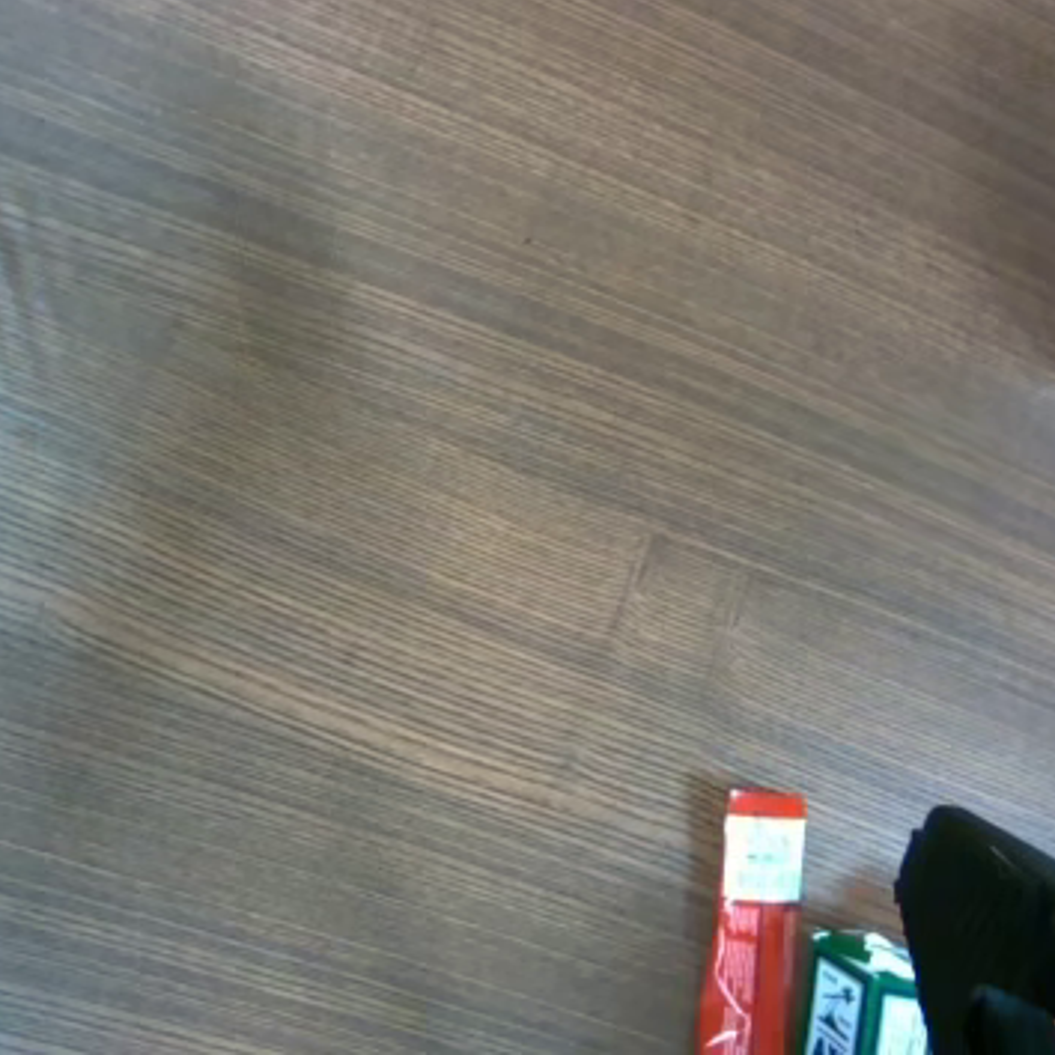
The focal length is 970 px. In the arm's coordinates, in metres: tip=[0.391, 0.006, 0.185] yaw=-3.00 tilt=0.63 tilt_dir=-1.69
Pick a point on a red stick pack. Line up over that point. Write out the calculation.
Red stick pack: pixel (755, 946)
Where the gripper would land: (302, 731)
Offset right in the image ≈ 0.141 m
Offset up in the image ≈ -0.066 m
Image right, in the arm's axes = (cos(yaw), sin(yaw)) = (cos(-3.00), sin(-3.00)) = (-0.990, -0.141)
Image up, in the arm's axes = (-sin(yaw), cos(yaw)) = (0.141, -0.990)
Move = offset right × image right + offset up × image up = 0.141 × (-0.990, -0.141) + (-0.066) × (0.141, -0.990) = (-0.149, 0.045) m
Target = tip + move = (0.391, 0.006) + (-0.149, 0.045) = (0.242, 0.051) m
Distance to move = √((-0.149)² + 0.045²) = 0.156 m
Already lined up (within 0.02 m)? 0.156 ≥ 0.02, so no
